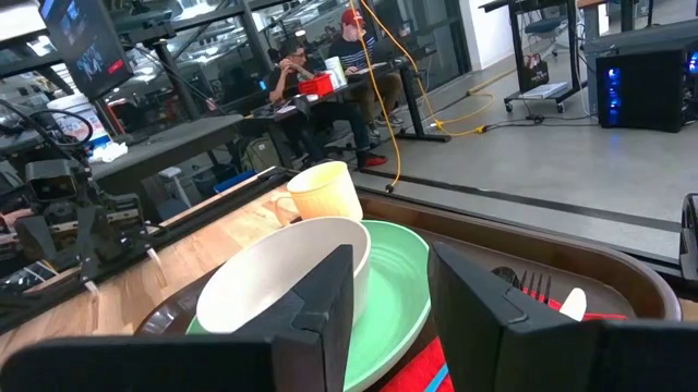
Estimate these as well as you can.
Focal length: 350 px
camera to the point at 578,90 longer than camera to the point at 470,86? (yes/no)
no
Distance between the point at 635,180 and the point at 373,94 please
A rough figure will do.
1.9 m
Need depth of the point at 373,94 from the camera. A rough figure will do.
3.0 m
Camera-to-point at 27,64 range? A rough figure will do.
2.8 m
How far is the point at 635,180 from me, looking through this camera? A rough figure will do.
1.8 m
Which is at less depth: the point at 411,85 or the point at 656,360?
the point at 656,360
